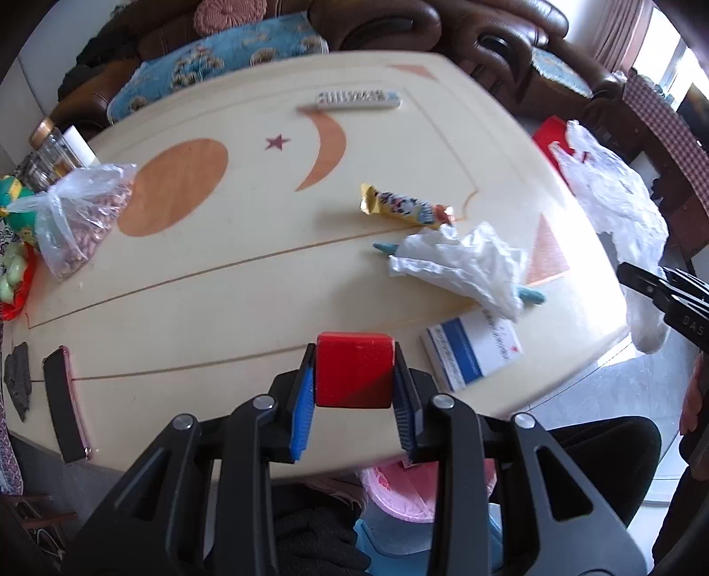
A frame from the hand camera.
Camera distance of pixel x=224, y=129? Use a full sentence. The camera sees pixel x=224, y=129 at a depth of 37.0 centimeters.
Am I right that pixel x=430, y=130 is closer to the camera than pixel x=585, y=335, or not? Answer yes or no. no
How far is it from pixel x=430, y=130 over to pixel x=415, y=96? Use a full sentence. The segment joining pixel x=430, y=130 and pixel x=415, y=96 has a length of 11.8 centimeters.
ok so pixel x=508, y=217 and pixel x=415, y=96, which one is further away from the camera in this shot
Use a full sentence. Of pixel x=508, y=217 and pixel x=415, y=96, the one farther from the camera is pixel x=415, y=96.
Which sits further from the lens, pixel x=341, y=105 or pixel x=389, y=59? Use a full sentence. Between pixel x=389, y=59 and pixel x=341, y=105, the one lying at greater depth is pixel x=389, y=59.
